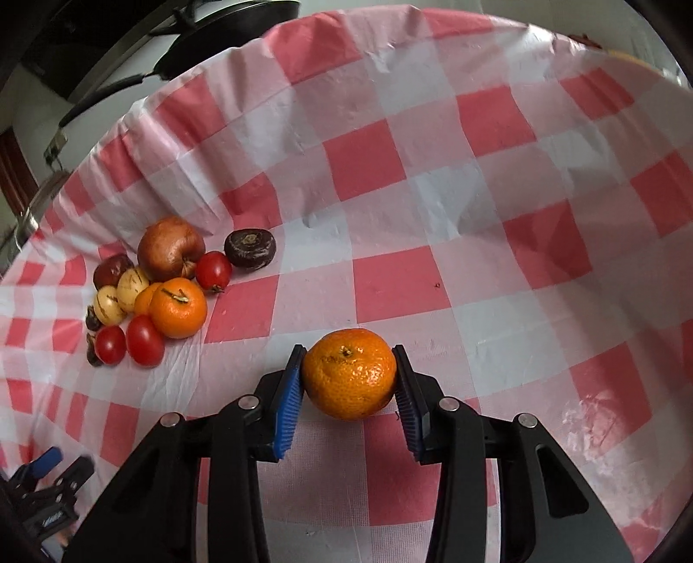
- The dark chestnut doesn't move. Which way, right or left, does the red-and-white checked cloth at x=390, y=182 need to travel in the image to reach it?
= left
- Would a person carrying the orange mandarin over to the reddish apple have to move it toward the right or the left side of the photo?
= left
- Is the 5.1 cm finger gap wide enough to fit the orange mandarin?
= yes
- Which way does the orange mandarin need to move relative to the camera to reach the dark chestnut, farther or closer?
= farther
- To put the orange mandarin at the dark chestnut, which way in the frame must it move? Answer with up or down.
= up
